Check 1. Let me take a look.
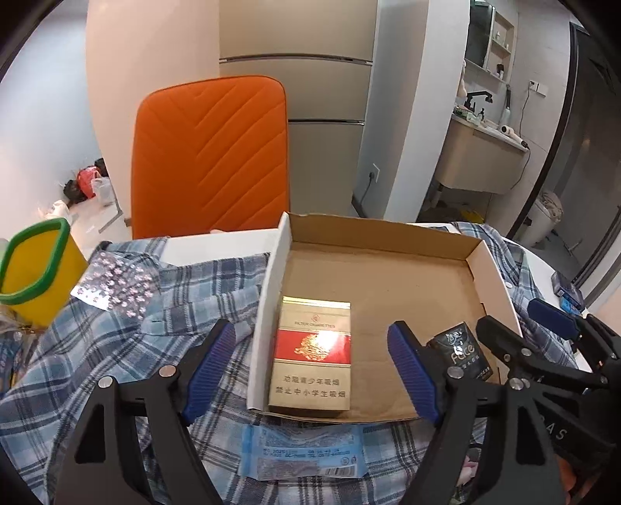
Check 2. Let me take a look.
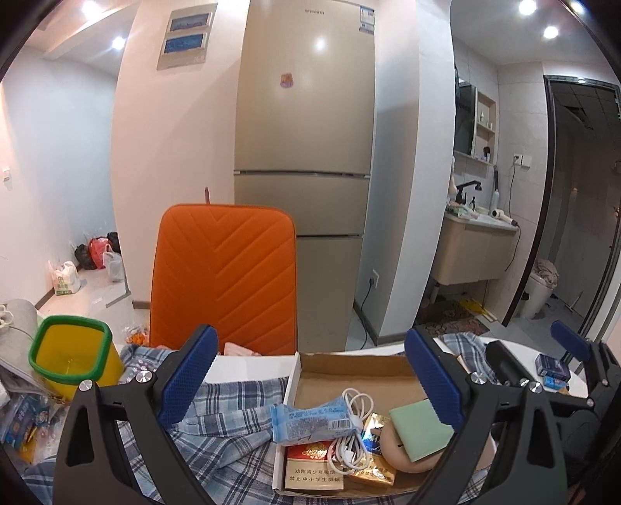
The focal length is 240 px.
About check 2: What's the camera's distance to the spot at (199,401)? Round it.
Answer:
The camera is 9 inches from the spot at (199,401).
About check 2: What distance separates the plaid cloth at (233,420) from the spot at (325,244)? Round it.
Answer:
Roughly 31 inches.
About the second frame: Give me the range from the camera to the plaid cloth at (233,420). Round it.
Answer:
Close to 9 inches.
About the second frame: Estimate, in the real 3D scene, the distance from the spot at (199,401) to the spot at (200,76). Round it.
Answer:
Around 59 inches.
